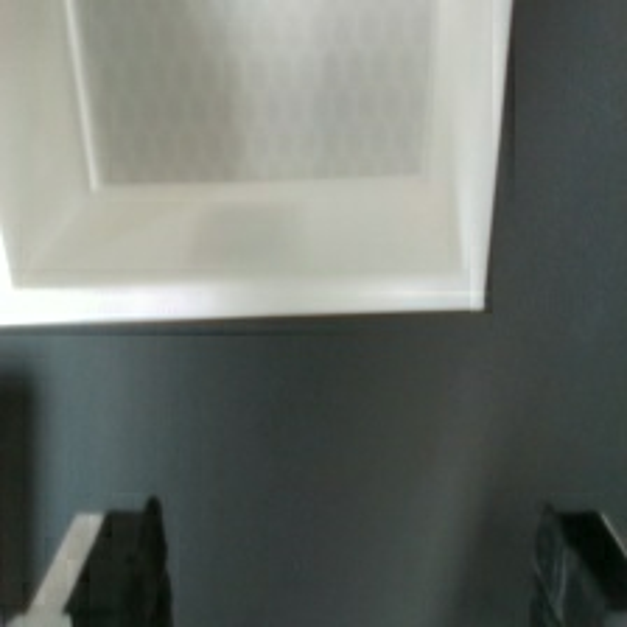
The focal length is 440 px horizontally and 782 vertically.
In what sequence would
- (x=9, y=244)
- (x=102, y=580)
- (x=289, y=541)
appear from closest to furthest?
(x=102, y=580)
(x=9, y=244)
(x=289, y=541)

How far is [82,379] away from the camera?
15.0 centimetres

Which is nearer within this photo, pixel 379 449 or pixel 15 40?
pixel 15 40

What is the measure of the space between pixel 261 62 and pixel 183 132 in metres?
0.026

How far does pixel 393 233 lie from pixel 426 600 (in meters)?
0.100

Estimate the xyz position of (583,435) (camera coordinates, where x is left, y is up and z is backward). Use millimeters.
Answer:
(-94, -25, -157)

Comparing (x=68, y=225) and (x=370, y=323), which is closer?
(x=68, y=225)

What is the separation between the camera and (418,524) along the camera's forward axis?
16.7 cm

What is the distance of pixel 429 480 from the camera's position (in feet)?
0.531

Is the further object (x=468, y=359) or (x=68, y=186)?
(x=468, y=359)

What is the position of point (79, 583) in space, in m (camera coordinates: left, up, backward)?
(0.037, -0.024, -0.069)

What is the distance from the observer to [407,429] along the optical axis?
0.513ft

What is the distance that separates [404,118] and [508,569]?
0.111 metres

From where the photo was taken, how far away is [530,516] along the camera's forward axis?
16.7 centimetres

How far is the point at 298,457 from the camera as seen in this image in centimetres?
15.9

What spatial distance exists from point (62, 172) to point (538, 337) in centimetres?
14.8

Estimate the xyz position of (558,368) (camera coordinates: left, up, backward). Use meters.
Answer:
(-0.081, -0.011, -0.150)

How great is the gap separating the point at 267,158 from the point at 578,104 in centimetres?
9.0

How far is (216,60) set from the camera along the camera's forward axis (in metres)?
0.124

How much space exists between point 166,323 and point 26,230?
0.045m

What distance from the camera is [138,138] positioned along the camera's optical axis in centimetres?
12.9

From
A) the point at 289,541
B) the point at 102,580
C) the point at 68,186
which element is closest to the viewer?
the point at 102,580

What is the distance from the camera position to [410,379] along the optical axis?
151 mm
